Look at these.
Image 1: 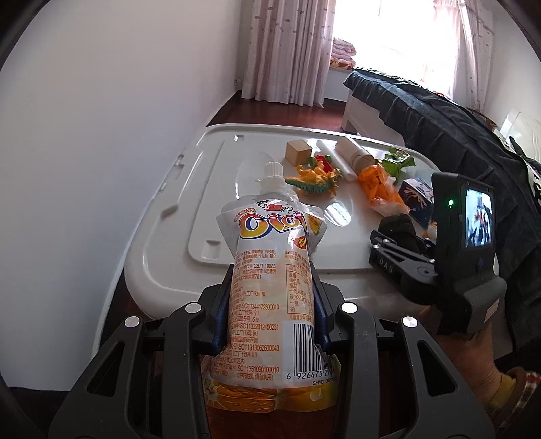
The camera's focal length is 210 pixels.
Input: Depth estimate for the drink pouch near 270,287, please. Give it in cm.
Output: 8.0cm
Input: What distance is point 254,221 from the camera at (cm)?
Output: 10.1cm
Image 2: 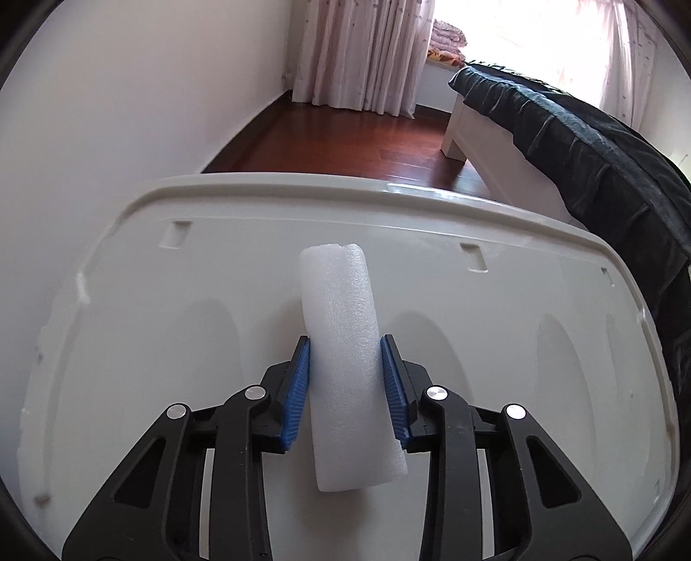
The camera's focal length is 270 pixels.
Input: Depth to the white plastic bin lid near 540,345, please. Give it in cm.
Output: 14.7cm
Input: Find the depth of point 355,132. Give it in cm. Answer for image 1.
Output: 140.4cm
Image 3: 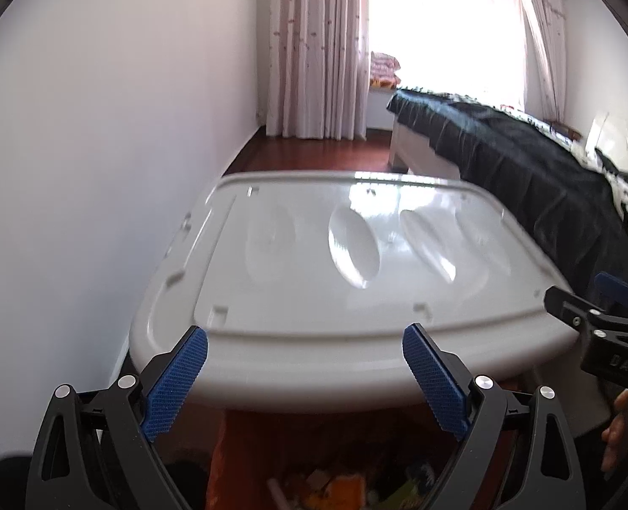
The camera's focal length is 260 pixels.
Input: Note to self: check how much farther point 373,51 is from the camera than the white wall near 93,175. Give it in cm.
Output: 129.2cm
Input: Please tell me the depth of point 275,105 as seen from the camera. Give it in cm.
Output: 178.8cm
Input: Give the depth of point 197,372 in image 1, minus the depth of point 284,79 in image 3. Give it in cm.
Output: -159.9cm
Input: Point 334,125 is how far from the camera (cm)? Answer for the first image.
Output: 156.2cm
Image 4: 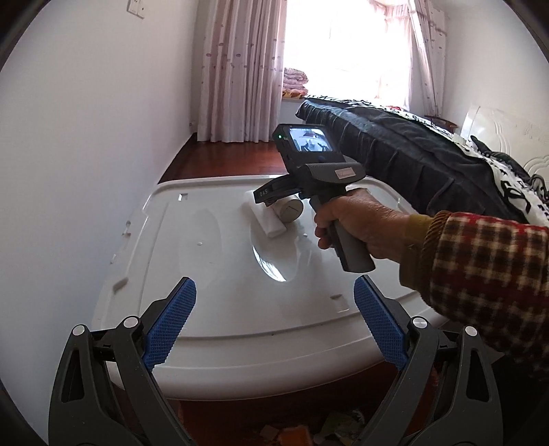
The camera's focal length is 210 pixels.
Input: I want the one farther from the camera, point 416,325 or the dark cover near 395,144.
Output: the dark cover near 395,144
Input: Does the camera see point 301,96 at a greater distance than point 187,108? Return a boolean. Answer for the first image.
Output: true
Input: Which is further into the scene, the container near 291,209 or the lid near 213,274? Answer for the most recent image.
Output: the container
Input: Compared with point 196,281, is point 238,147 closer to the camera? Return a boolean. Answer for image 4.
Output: false
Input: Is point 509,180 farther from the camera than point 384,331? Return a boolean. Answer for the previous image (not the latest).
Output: true
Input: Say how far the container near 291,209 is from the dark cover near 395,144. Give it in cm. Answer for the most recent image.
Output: 46.3cm
